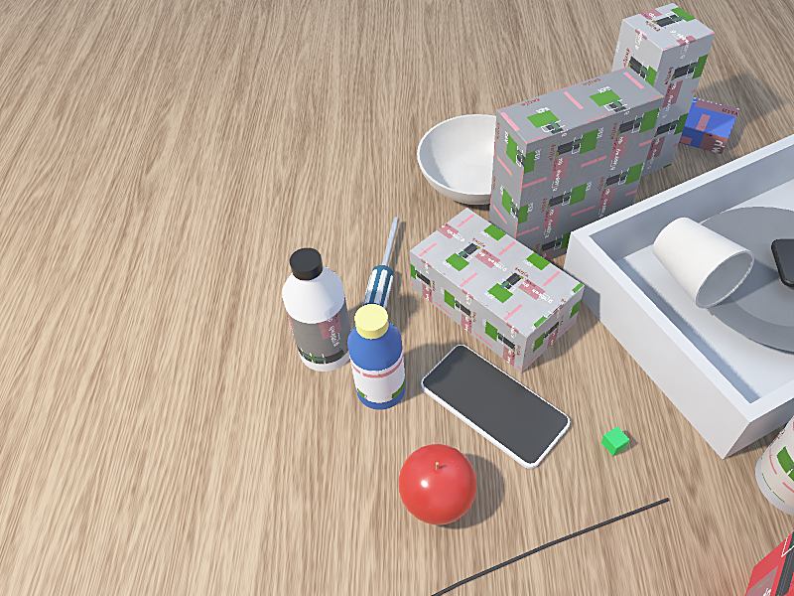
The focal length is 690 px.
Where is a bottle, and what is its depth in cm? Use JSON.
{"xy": [376, 359], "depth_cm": 64.2}
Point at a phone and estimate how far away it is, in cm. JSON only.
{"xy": [496, 405], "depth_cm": 69.9}
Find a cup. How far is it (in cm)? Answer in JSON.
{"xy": [700, 258], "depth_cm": 70.5}
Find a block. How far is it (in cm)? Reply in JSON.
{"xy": [615, 441], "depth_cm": 65.9}
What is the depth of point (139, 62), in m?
1.131
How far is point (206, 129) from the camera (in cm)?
101.3
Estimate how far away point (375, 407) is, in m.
0.711
